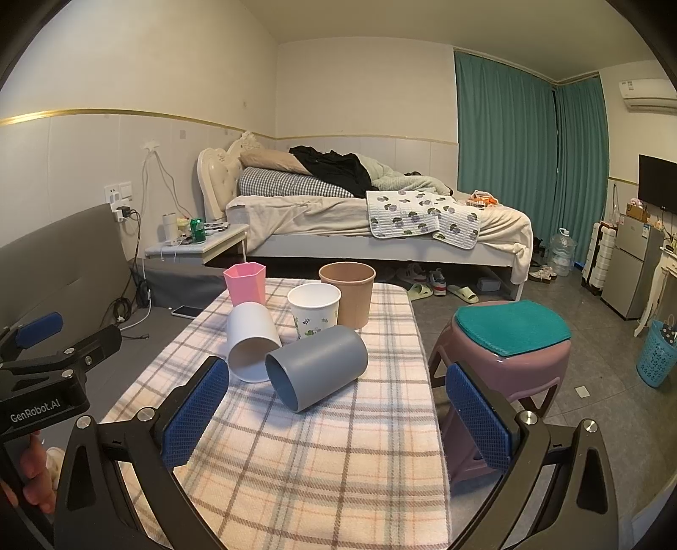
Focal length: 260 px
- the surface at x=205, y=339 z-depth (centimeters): 37.6
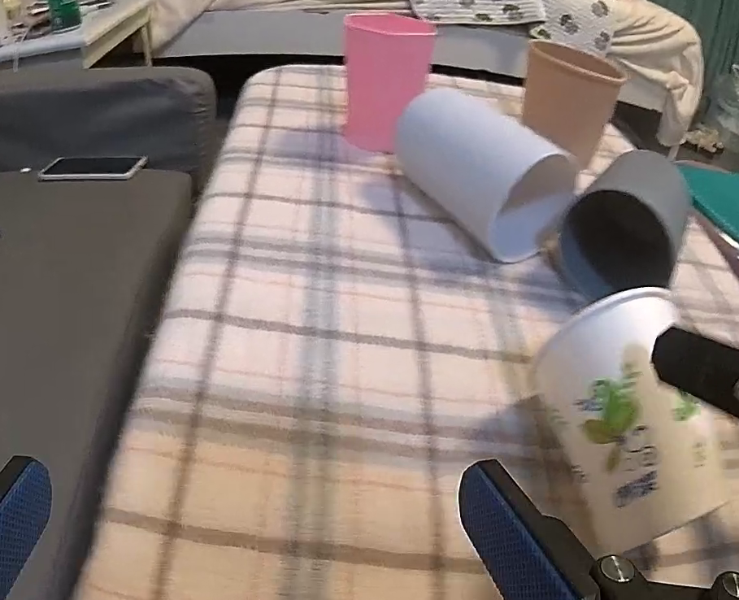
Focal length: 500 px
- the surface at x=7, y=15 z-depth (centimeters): 83.7
